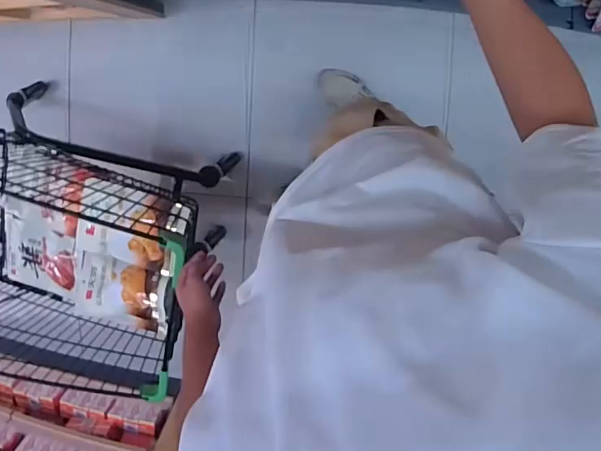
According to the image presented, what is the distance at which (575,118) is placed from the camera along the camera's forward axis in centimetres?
40.5

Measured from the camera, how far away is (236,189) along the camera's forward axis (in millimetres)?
1506

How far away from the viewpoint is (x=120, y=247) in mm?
1036

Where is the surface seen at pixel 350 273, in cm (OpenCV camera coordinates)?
(3.3, 3.2, 33.2)

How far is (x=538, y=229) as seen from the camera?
25.1 cm

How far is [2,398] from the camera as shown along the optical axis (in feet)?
4.77

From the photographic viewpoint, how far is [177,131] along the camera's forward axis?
1.47 metres

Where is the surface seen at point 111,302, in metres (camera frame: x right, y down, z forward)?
(-0.420, 0.180, 1.070)

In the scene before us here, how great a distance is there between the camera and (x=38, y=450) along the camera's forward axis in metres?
1.25

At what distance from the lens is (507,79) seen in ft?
1.42

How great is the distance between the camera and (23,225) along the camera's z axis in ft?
3.67
